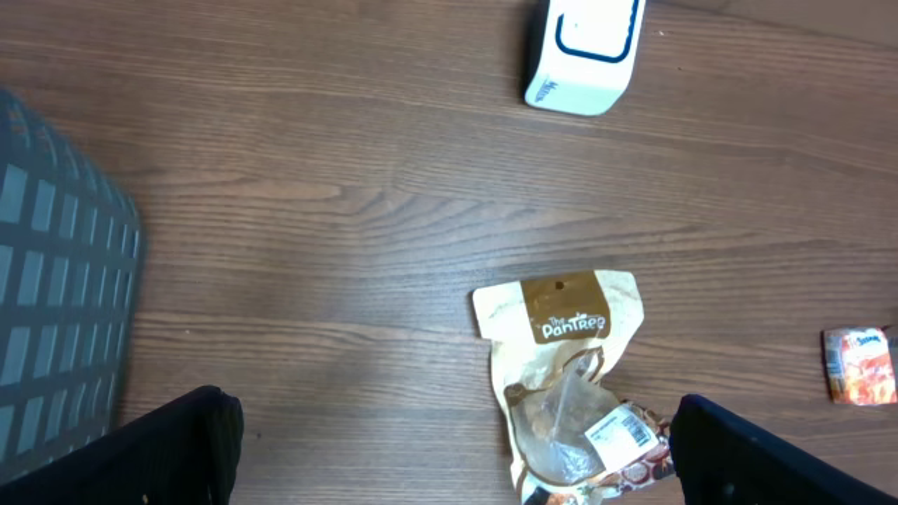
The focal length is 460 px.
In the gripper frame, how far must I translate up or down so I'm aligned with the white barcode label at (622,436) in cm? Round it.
22 centimeters down.
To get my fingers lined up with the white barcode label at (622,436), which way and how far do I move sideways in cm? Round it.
14 centimeters to the right.
